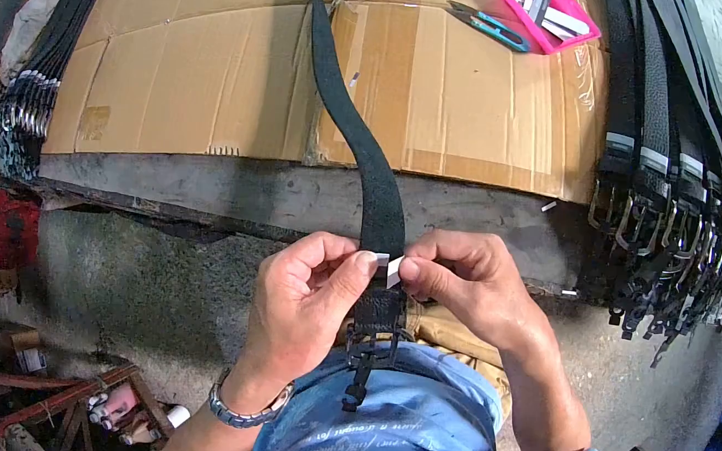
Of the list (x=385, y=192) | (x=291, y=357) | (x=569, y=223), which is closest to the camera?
(x=291, y=357)

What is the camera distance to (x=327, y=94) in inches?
11.33

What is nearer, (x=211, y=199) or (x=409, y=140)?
(x=409, y=140)

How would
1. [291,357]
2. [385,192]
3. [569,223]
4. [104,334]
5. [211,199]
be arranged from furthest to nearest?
[104,334]
[211,199]
[569,223]
[385,192]
[291,357]

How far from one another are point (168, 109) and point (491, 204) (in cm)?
39.4

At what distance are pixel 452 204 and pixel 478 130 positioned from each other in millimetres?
78

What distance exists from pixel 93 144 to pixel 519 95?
56.1 cm

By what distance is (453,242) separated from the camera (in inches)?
9.32

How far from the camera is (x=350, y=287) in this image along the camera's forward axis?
8.98 inches

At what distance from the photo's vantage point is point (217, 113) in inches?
13.81

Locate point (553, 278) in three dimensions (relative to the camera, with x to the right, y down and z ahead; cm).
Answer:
(20.4, 5.5, 31.4)

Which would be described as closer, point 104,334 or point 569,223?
point 569,223

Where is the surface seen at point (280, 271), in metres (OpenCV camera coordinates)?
(-0.053, 0.031, 0.220)

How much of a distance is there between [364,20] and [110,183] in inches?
15.45

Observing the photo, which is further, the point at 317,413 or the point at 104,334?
the point at 104,334

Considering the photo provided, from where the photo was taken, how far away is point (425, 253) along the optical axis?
0.795 ft

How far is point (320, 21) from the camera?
1.043 feet

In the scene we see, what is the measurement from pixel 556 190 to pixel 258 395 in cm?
32.5

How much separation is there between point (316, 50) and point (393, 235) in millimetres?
201

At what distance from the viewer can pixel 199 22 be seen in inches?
14.25

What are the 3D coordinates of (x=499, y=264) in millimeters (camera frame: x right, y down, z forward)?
(99, 27, 226)

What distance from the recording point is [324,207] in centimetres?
34.2

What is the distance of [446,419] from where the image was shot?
11.95 inches
